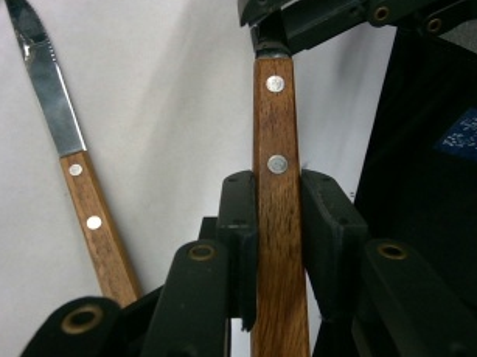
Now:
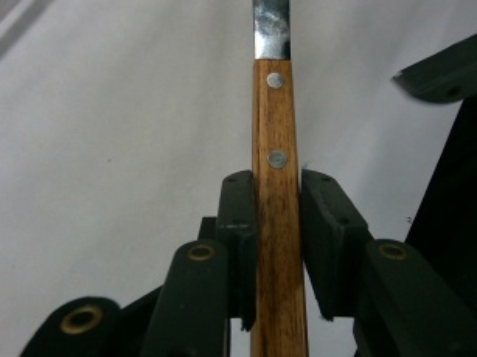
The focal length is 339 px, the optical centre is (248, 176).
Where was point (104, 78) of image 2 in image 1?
[44, 118]
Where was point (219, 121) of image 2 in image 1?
[163, 138]
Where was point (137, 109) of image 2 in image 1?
[82, 142]
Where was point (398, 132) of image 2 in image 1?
[331, 115]
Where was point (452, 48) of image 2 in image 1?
moved
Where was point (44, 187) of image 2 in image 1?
[9, 234]
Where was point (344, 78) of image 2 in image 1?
hidden
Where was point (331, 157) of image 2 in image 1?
hidden
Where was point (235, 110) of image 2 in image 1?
[176, 125]
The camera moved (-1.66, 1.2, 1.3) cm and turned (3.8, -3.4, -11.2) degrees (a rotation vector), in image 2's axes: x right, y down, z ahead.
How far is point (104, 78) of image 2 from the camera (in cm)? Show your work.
Same point in image 1: (44, 118)
Lens distortion: small
Without the rotation = (44, 118) rotated by (-3.8, 3.4, 11.2) degrees = (85, 107)
Shift in y = 107 - 78 = 29 px
Pixels from centre = 107 - 176 = -69 px
Depth = (focal length * move down - pixels from centre * move ahead) / shift = (339 * 1.2 - (-69) * 1.3) / 29 = (406.8 - (-89.7)) / 29 = 496.5 / 29 = 17.1 cm
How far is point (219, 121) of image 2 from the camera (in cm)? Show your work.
Same point in image 1: (163, 138)
Lens distortion: small
Without the rotation = (163, 138) rotated by (-3.8, 3.4, 11.2) degrees = (191, 147)
Shift in x = 191 - 219 = -28 px
Pixels from centre = 191 - 248 = -57 px
Depth = (focal length * move right - pixels from centre * move ahead) / shift = (339 * (-1.66) - (-57) * 1.3) / (-28) = (-562.74 - (-74.1)) / (-28) = -488.64 / (-28) = 17.5 cm
